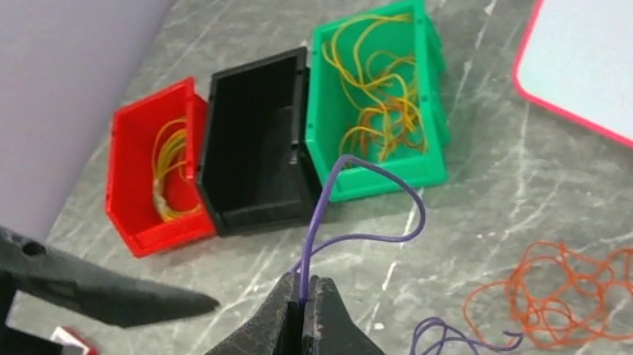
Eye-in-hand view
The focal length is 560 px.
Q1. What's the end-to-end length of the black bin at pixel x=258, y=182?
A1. 184 mm

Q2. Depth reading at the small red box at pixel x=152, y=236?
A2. 618 mm

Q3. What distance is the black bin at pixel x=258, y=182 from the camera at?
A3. 636 mm

